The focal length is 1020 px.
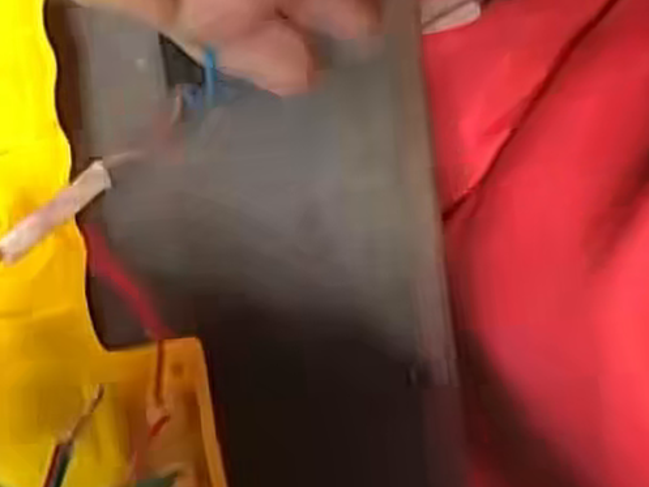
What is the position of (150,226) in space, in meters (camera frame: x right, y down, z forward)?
(-0.042, -0.004, 0.243)

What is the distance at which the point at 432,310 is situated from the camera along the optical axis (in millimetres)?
248

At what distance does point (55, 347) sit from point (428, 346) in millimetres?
86

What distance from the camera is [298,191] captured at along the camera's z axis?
25.0 centimetres

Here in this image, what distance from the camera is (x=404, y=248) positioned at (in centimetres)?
25.1

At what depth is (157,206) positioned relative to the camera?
0.244 meters

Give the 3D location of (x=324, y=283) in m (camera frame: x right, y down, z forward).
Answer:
(-0.001, 0.009, 0.247)

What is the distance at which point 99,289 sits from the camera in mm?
237

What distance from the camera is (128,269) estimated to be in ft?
0.786

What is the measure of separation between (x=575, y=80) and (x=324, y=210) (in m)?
0.194

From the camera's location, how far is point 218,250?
245 mm

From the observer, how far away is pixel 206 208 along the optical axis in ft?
0.809

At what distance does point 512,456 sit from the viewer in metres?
0.387

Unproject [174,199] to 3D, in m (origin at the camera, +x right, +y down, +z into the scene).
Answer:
(-0.037, -0.011, 0.245)
